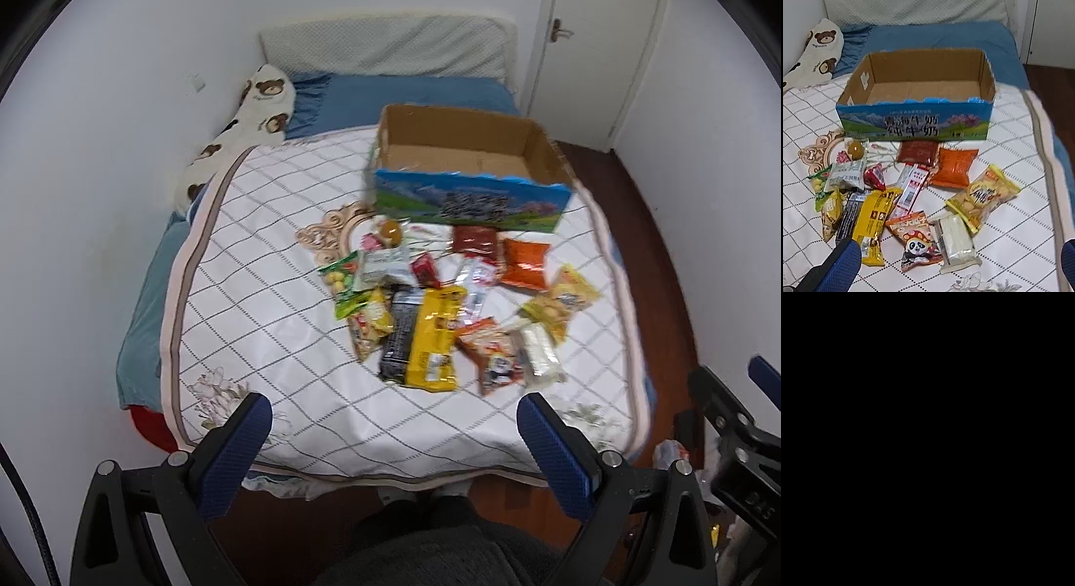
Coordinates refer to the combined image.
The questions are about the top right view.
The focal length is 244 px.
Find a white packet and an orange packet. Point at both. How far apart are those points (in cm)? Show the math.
White packet: at (958, 244), depth ≈ 38.9 cm
Orange packet: at (954, 162), depth ≈ 47.5 cm
Difference in the image plane ≈ 13.8 cm
Depth difference = 47.5 − 38.9 = 8.6 cm
Total distance = √(difference in the image plane² + depth difference²) = √(13.8² + 8.6²) = 16.3 cm
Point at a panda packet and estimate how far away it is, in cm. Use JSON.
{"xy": [917, 243], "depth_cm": 38.8}
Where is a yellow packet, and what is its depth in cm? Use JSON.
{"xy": [874, 217], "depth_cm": 39.3}
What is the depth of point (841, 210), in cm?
39.4
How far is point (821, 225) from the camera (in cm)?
38.4
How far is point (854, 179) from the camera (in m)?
0.412
